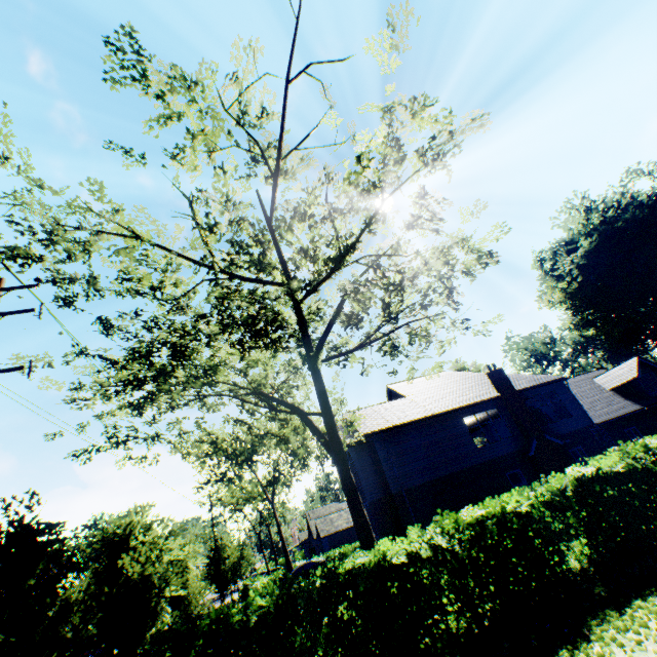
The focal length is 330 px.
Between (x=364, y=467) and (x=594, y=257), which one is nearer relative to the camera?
(x=364, y=467)

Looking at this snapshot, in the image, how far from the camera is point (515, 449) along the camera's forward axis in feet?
67.2

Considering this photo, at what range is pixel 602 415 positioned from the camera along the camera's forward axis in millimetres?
22875

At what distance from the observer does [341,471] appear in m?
10.6

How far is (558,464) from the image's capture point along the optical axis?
19672 millimetres

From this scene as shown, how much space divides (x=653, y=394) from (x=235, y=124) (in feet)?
108

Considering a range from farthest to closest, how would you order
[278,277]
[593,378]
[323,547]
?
[323,547], [593,378], [278,277]

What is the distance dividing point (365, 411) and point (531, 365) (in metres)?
67.3

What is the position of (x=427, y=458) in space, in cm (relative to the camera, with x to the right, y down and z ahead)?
(586, 768, 1942)

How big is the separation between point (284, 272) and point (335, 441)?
567cm

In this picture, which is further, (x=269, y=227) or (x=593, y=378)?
(x=593, y=378)

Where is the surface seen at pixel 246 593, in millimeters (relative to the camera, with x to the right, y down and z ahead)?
(-7624, 24790, 30688)

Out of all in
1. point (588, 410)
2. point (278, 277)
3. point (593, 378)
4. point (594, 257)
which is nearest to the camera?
point (278, 277)

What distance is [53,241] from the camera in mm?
8055

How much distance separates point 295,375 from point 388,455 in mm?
8682

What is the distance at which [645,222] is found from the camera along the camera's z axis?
42.1 metres

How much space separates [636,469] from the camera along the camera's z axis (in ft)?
34.0

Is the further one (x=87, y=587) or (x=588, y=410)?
(x=588, y=410)

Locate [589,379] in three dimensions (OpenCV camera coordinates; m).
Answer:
(23.31, 4.53, 29.31)

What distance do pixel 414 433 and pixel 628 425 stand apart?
15493 mm

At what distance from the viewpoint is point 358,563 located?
26.9ft

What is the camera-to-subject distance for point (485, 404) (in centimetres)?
2189

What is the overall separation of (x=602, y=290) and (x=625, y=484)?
152ft
